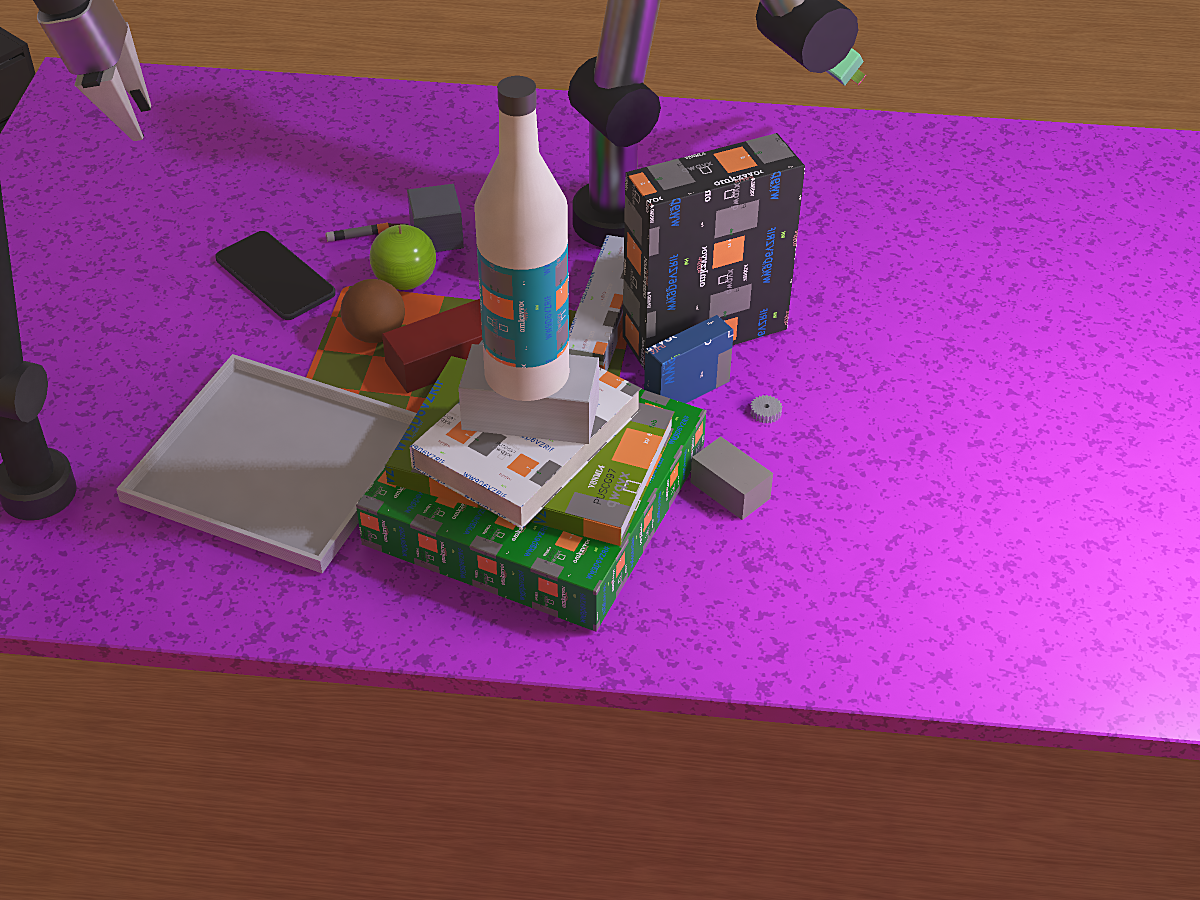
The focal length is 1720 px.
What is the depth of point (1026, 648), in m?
1.532
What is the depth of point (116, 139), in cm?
205.7
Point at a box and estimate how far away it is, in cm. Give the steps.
Location: (711, 242)
Edge pixels: (624, 249), (794, 253)
Size in the image = √((794 − 624)² + (253 − 249)²) = 170 px
Real size ≈ 17.7 cm
Depth = focal length × real size ÷ size in the image = 1720 × 17.7 ÷ 170 = 179.1 cm
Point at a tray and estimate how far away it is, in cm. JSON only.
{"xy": [269, 462], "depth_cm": 167.9}
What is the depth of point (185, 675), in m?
2.463
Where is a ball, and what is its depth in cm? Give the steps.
Location: (372, 310)
Edge pixels: (347, 330), (395, 290)
Size in the image = √((395 − 347)² + (330 − 290)²) = 62 px
Real size ≈ 6.5 cm
Depth = focal length × real size ÷ size in the image = 1720 × 6.5 ÷ 62 = 180.3 cm
